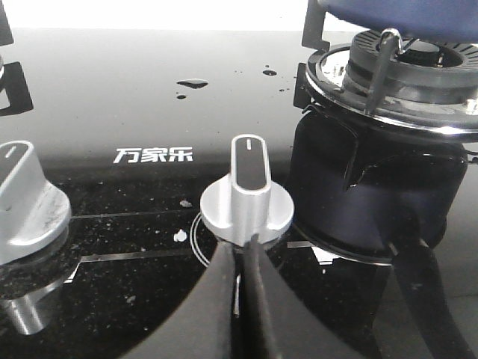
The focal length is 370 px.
Which side of the burner near (407, 71) would I tap, right or left as seen in the image, to move it closer to the silver knob near (246, 197)?
right
Suppose you list the objects from nearest to farthest relative to the camera. Is the burner near (407, 71) listed earlier than the silver knob near (246, 197)?
no
Suppose this picture is shown in a mirrored, selfie-style preview. Does the burner near (407, 71) appear on the left or right side of the silver knob near (246, 197)?
left
If a radar at the camera scanned the scene, which of the burner near (407, 71) or the silver knob near (246, 197) would give the longer echo delay?
the burner
